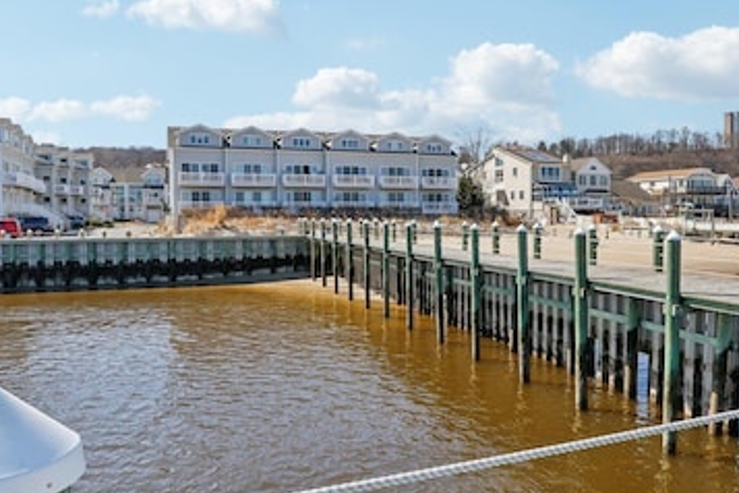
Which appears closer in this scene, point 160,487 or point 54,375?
point 160,487

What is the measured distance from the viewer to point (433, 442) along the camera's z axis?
42.8ft

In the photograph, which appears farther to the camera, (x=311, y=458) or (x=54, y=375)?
(x=54, y=375)

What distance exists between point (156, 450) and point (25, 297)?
91.2 feet

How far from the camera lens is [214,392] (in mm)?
17342

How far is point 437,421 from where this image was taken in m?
14.2

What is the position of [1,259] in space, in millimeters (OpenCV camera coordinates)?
(-17839, 611, 40024)

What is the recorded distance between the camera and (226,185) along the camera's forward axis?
228 feet

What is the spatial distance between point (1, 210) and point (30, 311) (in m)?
37.2

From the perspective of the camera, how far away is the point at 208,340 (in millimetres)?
24282

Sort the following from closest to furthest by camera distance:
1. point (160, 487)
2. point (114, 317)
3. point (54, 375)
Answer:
point (160, 487) < point (54, 375) < point (114, 317)

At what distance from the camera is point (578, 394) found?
14192mm

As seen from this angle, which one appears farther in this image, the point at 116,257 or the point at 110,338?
the point at 116,257

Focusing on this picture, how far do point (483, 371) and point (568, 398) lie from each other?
3022 millimetres

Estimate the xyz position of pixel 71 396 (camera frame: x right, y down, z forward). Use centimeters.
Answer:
(-642, 327, 1771)

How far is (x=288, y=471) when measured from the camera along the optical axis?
39.4 feet

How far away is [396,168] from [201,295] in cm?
3991

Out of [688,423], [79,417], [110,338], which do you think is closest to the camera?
[688,423]

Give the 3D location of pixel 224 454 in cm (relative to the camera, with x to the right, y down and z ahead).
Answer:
(-233, 343, 1301)

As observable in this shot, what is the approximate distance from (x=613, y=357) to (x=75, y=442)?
1442 cm

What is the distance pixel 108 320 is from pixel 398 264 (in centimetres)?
1102

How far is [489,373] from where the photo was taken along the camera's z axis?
17.5 meters

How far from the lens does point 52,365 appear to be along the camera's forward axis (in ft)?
70.3
